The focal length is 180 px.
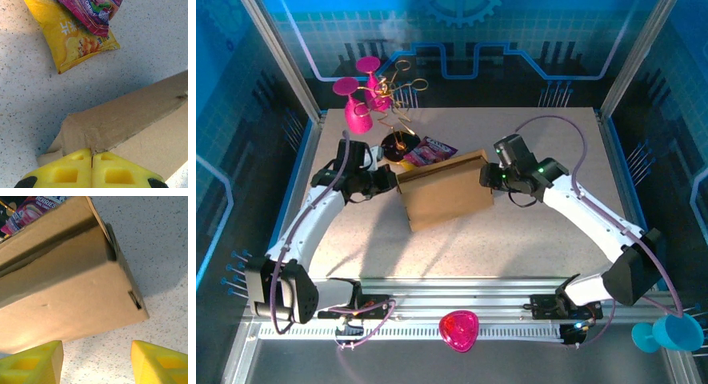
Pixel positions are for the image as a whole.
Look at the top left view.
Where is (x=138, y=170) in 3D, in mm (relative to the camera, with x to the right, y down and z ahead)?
(17, 30, 68)

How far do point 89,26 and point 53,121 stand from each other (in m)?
0.145

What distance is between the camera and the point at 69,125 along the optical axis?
0.367ft

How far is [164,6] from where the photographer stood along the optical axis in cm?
40.2

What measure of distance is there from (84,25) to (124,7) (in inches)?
4.73

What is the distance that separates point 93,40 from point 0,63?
13.6cm

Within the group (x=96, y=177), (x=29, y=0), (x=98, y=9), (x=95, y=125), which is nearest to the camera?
(x=96, y=177)

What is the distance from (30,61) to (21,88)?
0.040 metres

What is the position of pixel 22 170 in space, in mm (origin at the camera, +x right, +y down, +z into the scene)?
(-96, 104, 234)

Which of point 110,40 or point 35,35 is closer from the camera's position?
point 35,35

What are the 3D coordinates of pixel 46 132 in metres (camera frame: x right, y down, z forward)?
(-0.069, 0.055, 0.253)

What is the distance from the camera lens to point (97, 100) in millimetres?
301

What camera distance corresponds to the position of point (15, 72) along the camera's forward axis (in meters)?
0.232

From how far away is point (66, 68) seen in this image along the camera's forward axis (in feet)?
0.784

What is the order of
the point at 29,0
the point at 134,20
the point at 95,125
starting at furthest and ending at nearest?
1. the point at 134,20
2. the point at 29,0
3. the point at 95,125

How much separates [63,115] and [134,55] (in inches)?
7.24

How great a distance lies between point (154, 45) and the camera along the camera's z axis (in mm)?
381

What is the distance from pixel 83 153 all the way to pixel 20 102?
18.0 centimetres

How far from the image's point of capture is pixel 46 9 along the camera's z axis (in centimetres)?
21.8

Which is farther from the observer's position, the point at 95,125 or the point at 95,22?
the point at 95,22

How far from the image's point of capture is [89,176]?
0.063 meters

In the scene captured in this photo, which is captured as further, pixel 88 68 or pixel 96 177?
pixel 88 68

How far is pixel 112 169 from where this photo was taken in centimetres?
7.0
